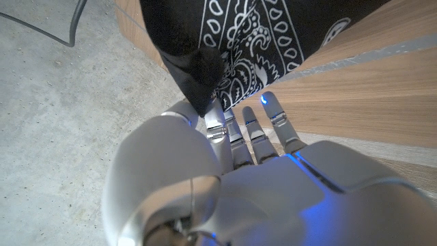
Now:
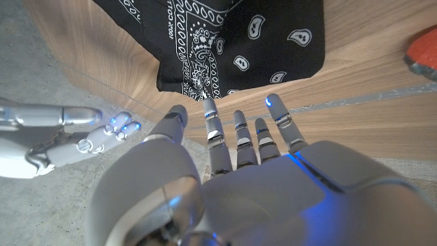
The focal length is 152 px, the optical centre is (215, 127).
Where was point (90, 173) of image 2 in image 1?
[125, 117]
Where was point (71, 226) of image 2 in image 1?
[105, 156]
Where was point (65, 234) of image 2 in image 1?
[100, 160]
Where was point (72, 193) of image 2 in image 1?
[109, 128]
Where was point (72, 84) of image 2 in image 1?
[121, 34]
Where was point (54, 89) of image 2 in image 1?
[107, 35]
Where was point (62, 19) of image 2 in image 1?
out of view
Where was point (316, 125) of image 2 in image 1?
[357, 89]
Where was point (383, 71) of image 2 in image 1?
out of view
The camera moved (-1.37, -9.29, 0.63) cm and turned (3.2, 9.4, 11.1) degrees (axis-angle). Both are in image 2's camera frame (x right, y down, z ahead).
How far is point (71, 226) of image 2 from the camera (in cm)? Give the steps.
Match in image 1: (105, 156)
Lens distortion: small, but non-square pixels can throw off triangulation
Depth by eye ≈ 60.1 cm
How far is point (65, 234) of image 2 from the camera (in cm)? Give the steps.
Match in image 1: (100, 160)
Lens distortion: small, but non-square pixels can throw off triangulation
Depth by eye ≈ 59.0 cm
